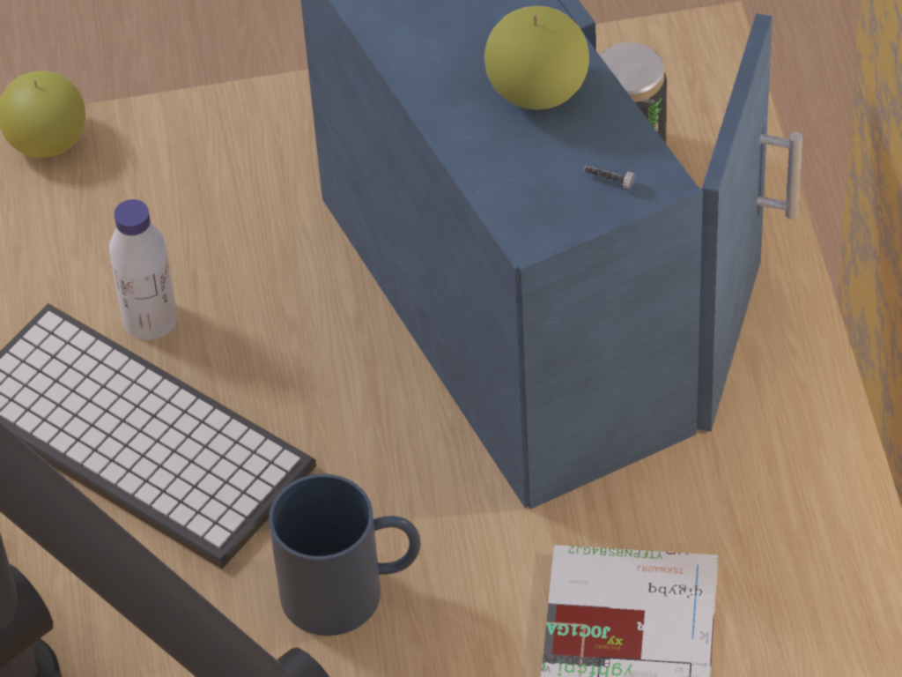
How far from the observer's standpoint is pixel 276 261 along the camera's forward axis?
3114 mm

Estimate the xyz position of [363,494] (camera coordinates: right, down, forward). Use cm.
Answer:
(-7.1, 12.7, 281.5)

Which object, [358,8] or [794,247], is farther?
[794,247]

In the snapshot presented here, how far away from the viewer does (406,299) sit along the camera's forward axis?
302.2 cm

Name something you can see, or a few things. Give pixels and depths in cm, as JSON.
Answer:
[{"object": "bolt", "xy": [613, 176], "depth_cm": 272.4}, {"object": "bottle", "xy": [142, 273], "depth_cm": 299.2}]

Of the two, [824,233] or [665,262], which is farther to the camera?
[824,233]

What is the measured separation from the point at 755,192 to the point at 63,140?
65.0 centimetres

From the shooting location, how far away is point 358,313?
307.4 cm

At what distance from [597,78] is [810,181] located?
1193 mm

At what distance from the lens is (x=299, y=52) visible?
411.3 cm

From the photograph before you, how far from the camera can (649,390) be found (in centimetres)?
289.2

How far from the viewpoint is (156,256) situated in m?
2.988

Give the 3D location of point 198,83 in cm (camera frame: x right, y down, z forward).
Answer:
(-29.8, -30.1, 408.9)

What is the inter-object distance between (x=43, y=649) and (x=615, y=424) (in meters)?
0.509

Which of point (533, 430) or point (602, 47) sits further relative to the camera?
point (602, 47)

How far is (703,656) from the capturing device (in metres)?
2.828

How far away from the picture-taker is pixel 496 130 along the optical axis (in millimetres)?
2771

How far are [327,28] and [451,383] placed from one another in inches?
12.94
